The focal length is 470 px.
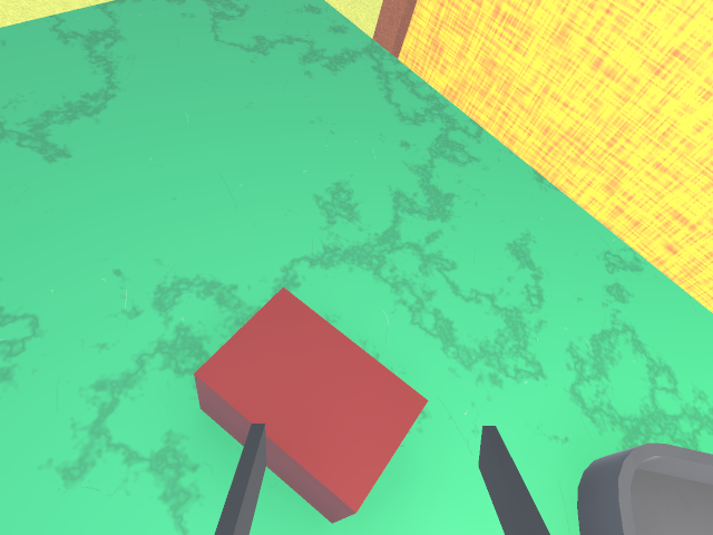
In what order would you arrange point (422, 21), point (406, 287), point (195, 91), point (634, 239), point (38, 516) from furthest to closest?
point (422, 21) → point (634, 239) → point (195, 91) → point (406, 287) → point (38, 516)

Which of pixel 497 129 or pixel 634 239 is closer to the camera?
pixel 634 239

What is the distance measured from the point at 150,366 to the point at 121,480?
0.047 m

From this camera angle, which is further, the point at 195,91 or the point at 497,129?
the point at 497,129

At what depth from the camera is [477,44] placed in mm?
612

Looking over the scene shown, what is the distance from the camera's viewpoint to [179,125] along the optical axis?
29.2cm

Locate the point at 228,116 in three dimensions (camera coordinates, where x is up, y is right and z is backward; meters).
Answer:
(0.097, -0.082, -0.305)

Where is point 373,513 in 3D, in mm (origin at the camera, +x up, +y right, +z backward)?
(-104, 7, -202)

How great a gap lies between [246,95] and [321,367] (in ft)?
0.705

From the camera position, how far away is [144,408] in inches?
8.00

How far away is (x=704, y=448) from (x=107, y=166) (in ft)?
1.179

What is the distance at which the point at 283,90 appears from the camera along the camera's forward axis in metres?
0.330

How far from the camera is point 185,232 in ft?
0.831

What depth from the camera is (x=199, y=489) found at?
0.192m

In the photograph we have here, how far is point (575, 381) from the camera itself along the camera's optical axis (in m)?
0.258

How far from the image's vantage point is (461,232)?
0.975ft

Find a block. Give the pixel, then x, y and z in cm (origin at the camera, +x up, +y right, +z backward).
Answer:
(310,404), at (-5.0, -1.7, -17.4)

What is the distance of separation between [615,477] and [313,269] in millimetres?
171
